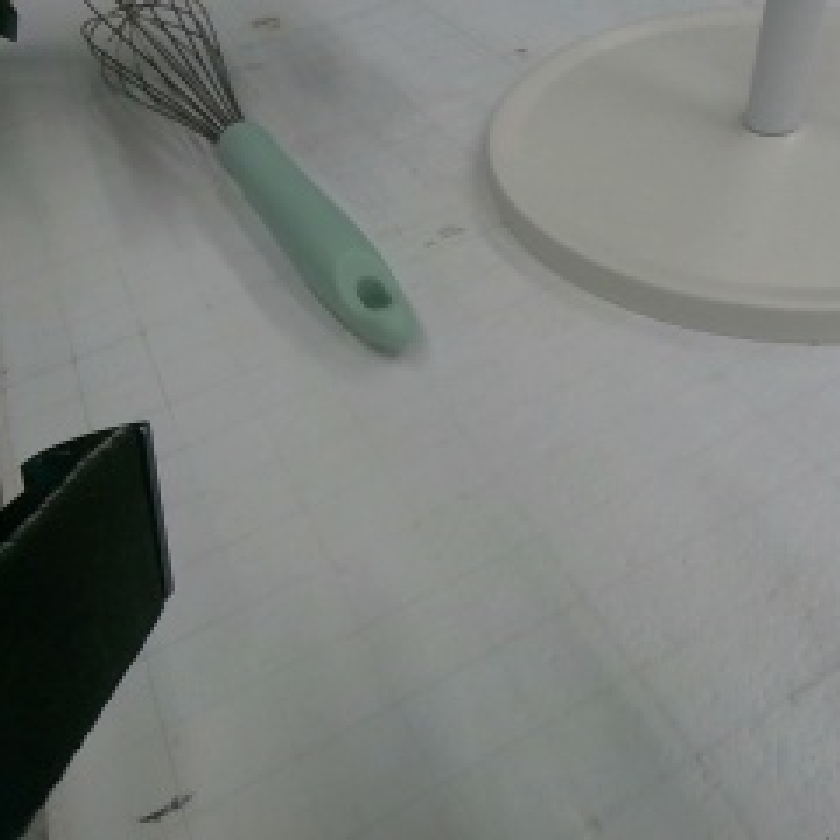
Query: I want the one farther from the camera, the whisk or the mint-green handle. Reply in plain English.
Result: Of the whisk and the mint-green handle, the more distant from the viewpoint is the whisk.
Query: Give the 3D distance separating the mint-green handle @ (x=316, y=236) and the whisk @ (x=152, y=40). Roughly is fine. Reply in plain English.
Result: The whisk @ (x=152, y=40) lies at a distance from the mint-green handle @ (x=316, y=236) of about 10 in.
